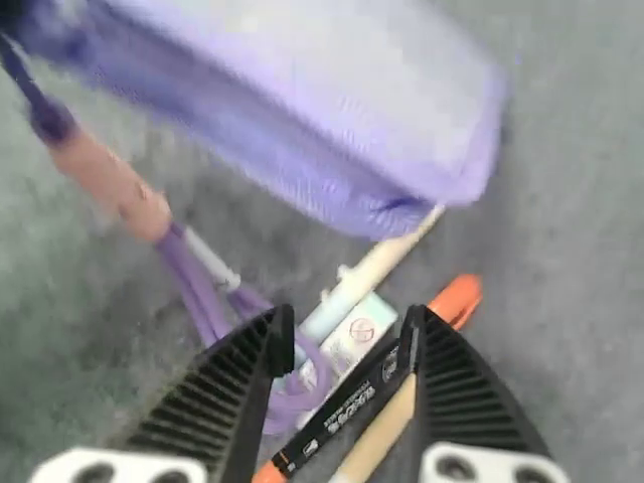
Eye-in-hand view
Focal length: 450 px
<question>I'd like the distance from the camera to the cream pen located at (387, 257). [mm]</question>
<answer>215</answer>
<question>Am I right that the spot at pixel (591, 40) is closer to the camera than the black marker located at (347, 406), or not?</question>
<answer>no</answer>
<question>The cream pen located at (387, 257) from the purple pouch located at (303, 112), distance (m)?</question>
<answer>0.115</answer>
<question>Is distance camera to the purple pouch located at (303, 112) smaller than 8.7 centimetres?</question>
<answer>no</answer>
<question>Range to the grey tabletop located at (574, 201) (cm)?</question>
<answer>25.2</answer>
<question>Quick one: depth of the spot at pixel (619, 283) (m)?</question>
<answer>0.234</answer>
